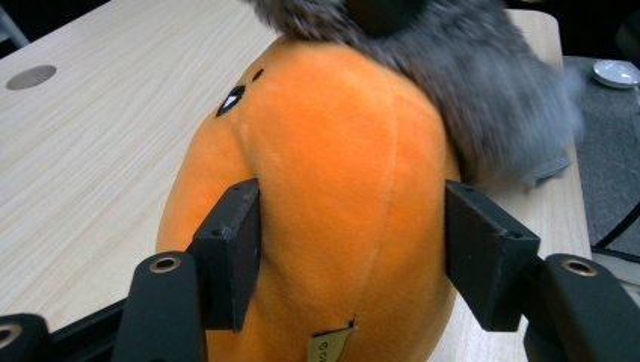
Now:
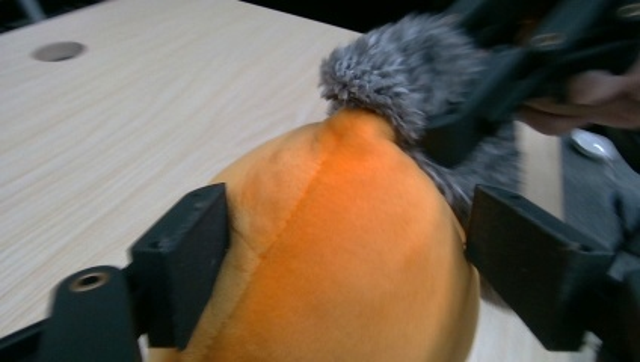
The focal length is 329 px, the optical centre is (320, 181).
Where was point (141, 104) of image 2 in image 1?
[114, 114]
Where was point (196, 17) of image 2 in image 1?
[164, 16]
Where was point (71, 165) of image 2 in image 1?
[50, 187]
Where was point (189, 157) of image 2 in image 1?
[166, 158]
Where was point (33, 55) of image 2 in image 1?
[9, 85]
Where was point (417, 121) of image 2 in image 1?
moved
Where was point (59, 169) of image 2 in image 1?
[39, 193]
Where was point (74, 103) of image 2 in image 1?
[49, 125]
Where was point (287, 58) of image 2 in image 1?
[259, 39]
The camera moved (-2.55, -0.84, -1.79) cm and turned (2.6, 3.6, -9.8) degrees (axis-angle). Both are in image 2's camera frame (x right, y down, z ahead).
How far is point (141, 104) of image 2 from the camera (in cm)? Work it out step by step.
Match in image 1: (114, 114)
Lens distortion: small
Without the rotation = (114, 114) rotated by (-2.6, -3.6, 9.8) degrees = (100, 90)
Shift in x = 100 − 141 = -41 px
Pixels from centre = 100 − 320 = -220 px
Depth = (focal length × move right − pixels from centre × move ahead) / shift = (329 × (-2.55) − (-220) × (-1.79)) / (-41) = (-838.95 − 393.8) / (-41) = -1232.75 / (-41) = 30.1 cm
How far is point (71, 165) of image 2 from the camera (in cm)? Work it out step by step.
Match in image 1: (50, 187)
Lens distortion: small
Without the rotation = (50, 187) rotated by (-2.6, -3.6, 9.8) degrees = (16, 152)
Shift in x = 16 − 71 = -55 px
Pixels from centre = 16 − 320 = -304 px
Depth = (focal length × move right − pixels from centre × move ahead) / shift = (329 × (-2.55) − (-304) × (-1.79)) / (-55) = (-838.95 − 544.16) / (-55) = -1383.11 / (-55) = 25.1 cm
